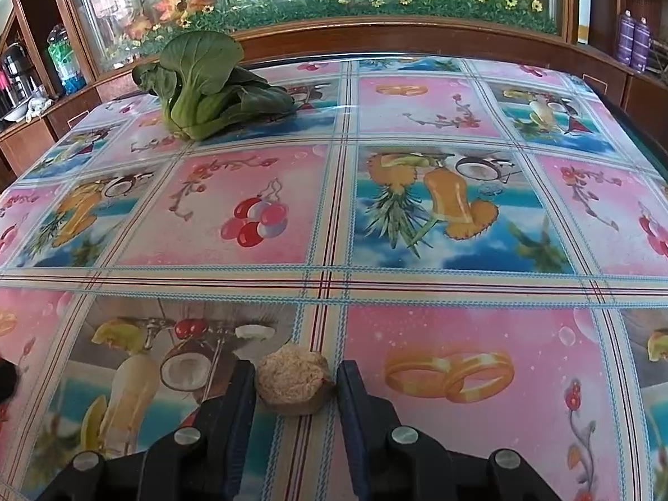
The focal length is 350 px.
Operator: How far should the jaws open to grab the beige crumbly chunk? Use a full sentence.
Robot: To fit around the beige crumbly chunk, the fingers should spread 2.7 centimetres.
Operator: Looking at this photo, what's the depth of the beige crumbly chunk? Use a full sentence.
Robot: The camera is separated from the beige crumbly chunk by 11.3 centimetres.
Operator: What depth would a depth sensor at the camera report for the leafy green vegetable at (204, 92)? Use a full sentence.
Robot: The camera depth at the leafy green vegetable at (204, 92) is 26.1 centimetres.
